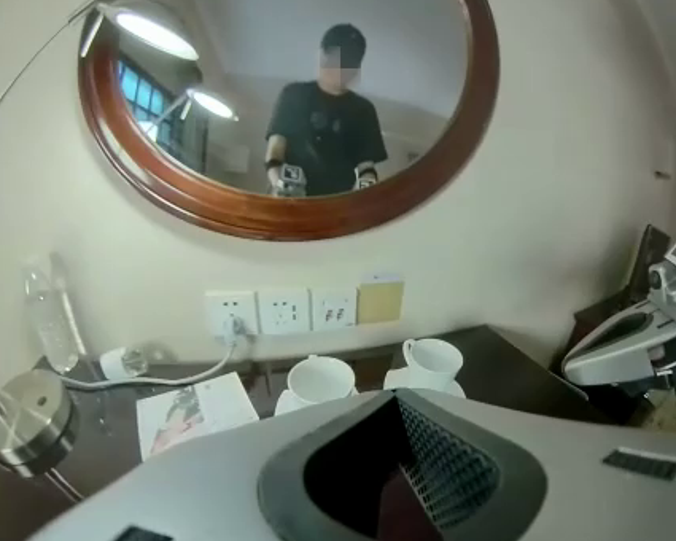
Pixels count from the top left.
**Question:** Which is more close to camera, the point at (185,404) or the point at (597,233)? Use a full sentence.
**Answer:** From the camera's viewpoint, the closer of the point at (185,404) and the point at (597,233) is the point at (185,404).

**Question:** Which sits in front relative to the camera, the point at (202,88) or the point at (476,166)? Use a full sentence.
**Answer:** In this photo, of the point at (202,88) and the point at (476,166), the one closer to the camera is the point at (202,88).

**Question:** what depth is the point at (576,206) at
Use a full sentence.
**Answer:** In this image, the depth of the point at (576,206) is roughly 56.5cm.

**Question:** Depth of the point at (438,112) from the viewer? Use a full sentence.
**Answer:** The point at (438,112) has a depth from the camera of 38.3cm.

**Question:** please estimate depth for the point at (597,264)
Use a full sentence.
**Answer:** The depth of the point at (597,264) is 72.3cm.

